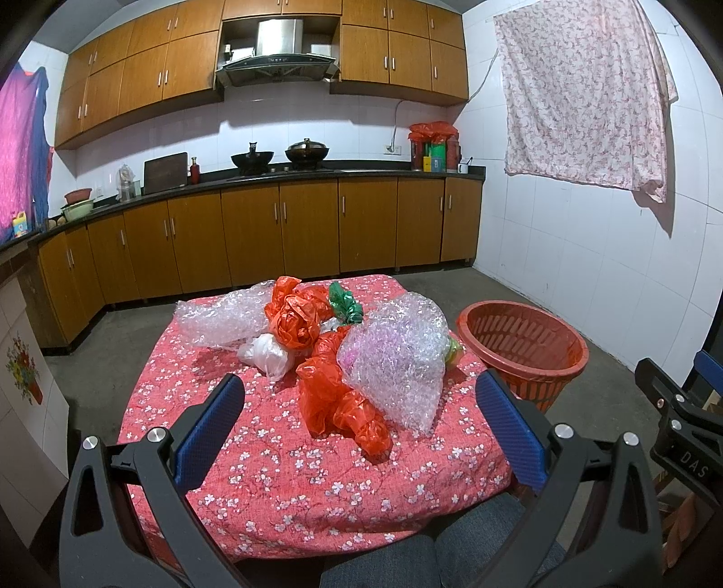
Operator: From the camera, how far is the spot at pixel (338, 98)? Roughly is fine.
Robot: It's about 190 cm away.
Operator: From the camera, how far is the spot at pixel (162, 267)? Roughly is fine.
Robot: It's about 152 cm away.
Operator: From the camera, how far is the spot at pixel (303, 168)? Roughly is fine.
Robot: It's about 183 cm away.
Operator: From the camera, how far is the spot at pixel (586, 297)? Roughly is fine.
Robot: It's about 120 cm away.
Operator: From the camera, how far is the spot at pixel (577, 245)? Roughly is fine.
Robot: It's about 123 cm away.
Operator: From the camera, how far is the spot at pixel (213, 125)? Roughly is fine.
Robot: It's about 170 cm away.
